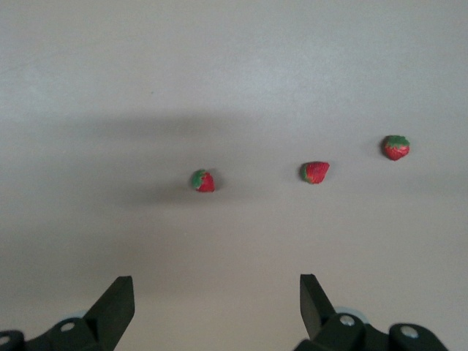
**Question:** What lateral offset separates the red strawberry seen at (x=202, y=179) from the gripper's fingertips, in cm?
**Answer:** Roughly 3.5 centimeters left for the red strawberry seen at (x=202, y=179).

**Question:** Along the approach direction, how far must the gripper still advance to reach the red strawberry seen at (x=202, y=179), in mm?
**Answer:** About 243 millimeters, forward only.

